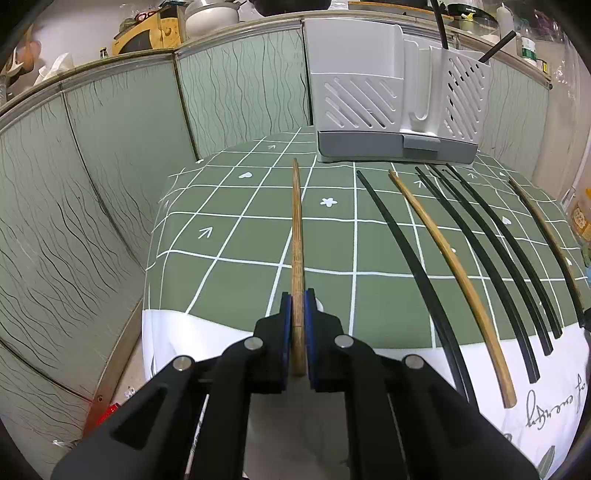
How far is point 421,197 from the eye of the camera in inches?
7.55

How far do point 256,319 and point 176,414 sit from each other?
80 millimetres

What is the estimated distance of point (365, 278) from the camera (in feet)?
0.45

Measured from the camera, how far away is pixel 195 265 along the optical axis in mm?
154

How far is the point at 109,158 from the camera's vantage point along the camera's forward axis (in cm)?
41.0

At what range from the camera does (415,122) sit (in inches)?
8.62

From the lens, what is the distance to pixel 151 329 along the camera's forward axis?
0.13m

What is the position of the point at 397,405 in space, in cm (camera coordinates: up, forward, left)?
(-5.4, 5.6, -3.4)

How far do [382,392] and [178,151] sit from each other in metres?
0.85

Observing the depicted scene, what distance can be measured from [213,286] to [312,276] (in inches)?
2.54

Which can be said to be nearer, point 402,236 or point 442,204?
point 402,236

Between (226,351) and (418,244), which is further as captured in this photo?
(418,244)

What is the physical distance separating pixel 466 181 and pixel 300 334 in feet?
0.88

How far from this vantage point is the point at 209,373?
66mm

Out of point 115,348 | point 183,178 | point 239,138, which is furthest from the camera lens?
point 239,138

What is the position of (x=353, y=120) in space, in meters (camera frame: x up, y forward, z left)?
(0.141, 0.224, -0.066)

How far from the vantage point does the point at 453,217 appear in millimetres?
167

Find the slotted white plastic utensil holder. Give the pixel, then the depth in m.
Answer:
(395, 106), 0.206 m

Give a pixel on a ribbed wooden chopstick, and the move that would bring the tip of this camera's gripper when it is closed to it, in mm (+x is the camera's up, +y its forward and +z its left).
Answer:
[296, 236], offset (41, 33, -1)
